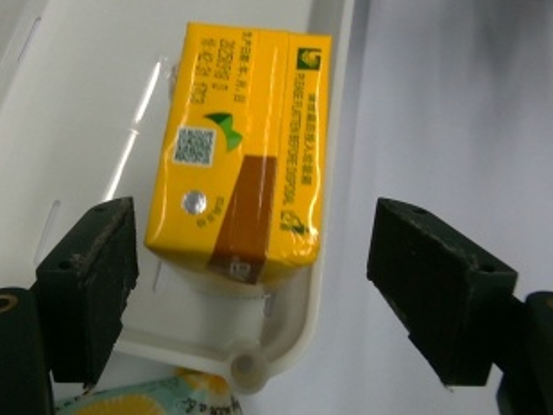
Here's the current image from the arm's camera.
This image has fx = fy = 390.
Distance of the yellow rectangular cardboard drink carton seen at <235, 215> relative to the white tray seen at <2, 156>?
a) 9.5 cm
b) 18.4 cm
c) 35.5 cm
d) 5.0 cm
b) 18.4 cm
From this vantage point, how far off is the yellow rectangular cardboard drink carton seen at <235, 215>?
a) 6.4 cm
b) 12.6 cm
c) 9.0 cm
c) 9.0 cm
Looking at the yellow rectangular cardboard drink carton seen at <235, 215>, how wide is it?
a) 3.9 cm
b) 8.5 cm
a) 3.9 cm
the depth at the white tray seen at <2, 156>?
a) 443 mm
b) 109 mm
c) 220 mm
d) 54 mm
c) 220 mm
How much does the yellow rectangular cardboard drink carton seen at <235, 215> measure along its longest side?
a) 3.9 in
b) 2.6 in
b) 2.6 in
